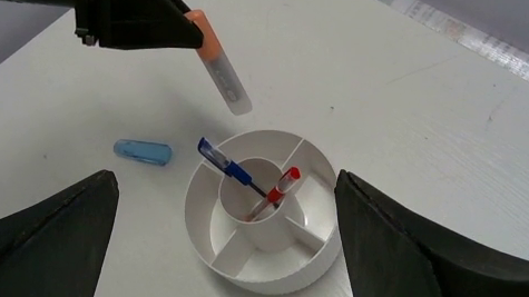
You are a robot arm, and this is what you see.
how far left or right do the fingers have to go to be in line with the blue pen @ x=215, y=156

1.9 cm left

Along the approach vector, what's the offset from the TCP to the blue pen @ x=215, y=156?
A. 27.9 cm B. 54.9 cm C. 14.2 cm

C. 14.2 cm

